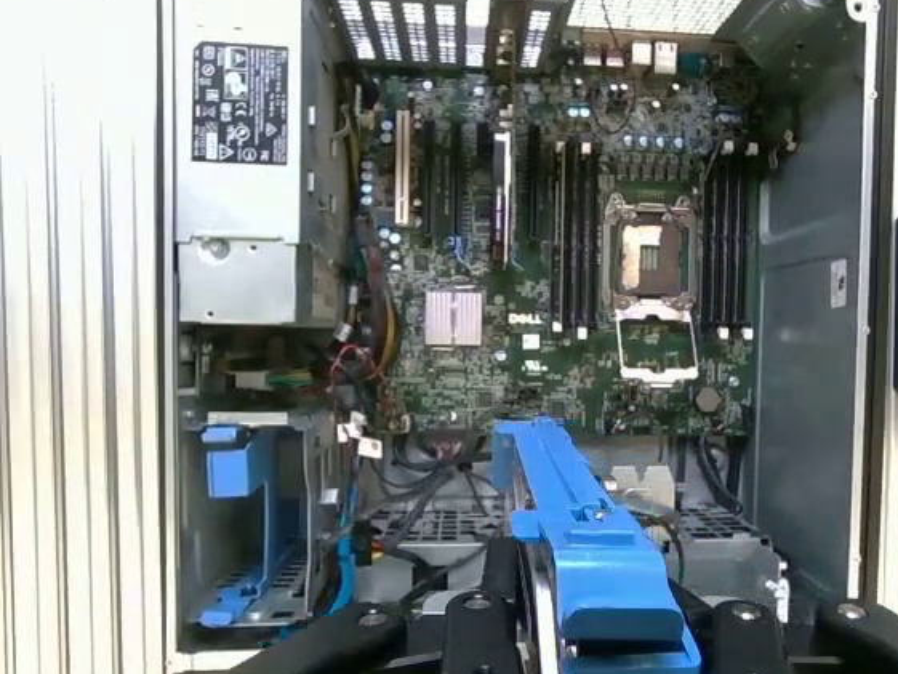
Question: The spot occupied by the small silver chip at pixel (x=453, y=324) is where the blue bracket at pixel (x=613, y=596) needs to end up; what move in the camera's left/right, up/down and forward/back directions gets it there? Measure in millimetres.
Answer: 62 mm to the left, 72 mm up and 393 mm forward

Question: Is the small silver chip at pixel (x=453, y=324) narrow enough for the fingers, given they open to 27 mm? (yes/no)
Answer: no

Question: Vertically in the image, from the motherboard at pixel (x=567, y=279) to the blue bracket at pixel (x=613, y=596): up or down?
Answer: down

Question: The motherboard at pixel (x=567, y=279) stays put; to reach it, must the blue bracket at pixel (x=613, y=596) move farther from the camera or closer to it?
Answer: farther

